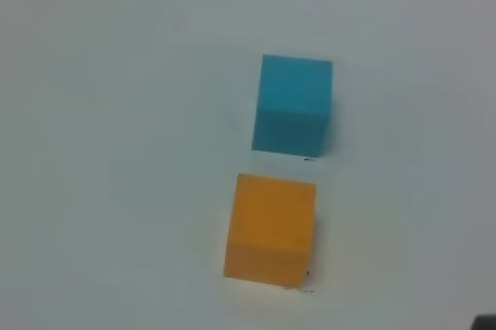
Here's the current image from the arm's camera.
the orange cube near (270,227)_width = 3.9 centimeters
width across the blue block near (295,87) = 3.8 centimeters
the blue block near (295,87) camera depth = 39.9 centimeters
